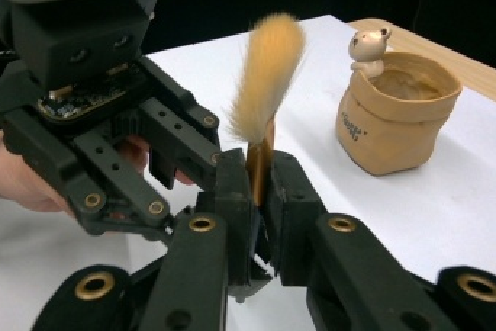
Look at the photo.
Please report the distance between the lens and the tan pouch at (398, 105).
The z-distance from the camera to the tan pouch at (398, 105) is 21.6 cm.
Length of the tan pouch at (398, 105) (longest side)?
The estimated length of the tan pouch at (398, 105) is 10.2 cm.
